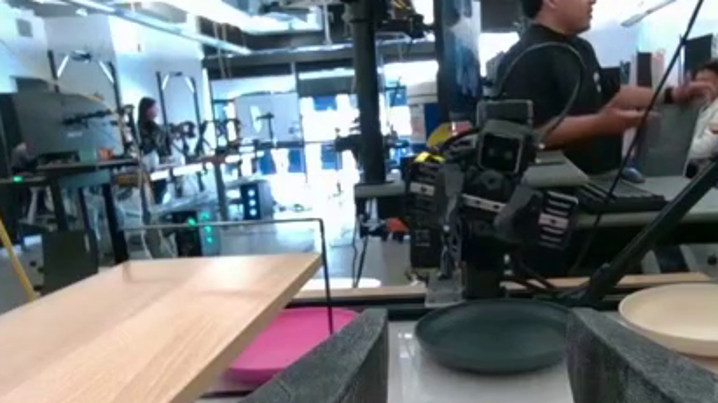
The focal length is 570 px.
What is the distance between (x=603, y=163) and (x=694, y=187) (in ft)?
3.12

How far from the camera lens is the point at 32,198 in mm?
3940

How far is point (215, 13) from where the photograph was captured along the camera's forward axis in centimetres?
497.6

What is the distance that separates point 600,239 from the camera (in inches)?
42.22

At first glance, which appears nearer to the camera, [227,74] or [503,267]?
[503,267]

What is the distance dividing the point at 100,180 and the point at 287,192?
128.3 cm

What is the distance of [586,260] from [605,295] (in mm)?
363

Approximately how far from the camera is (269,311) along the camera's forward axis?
40.8 cm

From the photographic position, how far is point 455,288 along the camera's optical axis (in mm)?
810

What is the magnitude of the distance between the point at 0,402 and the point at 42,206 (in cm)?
408.3

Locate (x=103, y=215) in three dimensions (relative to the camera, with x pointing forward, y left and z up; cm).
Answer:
(402.9, 169.4, -10.5)

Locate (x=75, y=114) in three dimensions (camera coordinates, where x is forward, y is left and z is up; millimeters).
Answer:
(4222, 1936, 593)

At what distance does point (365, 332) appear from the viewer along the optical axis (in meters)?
0.09

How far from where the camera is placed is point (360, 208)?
3.972 ft

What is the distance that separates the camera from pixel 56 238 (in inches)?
143.92

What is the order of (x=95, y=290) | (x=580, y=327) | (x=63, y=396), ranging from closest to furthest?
(x=580, y=327) → (x=63, y=396) → (x=95, y=290)

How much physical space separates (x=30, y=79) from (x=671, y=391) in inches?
218.79

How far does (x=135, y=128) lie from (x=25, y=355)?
14.497 ft

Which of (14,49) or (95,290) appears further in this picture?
(14,49)

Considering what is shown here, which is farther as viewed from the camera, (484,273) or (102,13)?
(102,13)

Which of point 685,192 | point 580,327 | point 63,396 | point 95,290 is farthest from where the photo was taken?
point 685,192

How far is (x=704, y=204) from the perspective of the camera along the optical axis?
1029 mm

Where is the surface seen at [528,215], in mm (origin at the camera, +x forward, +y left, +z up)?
(573, -177, -14)
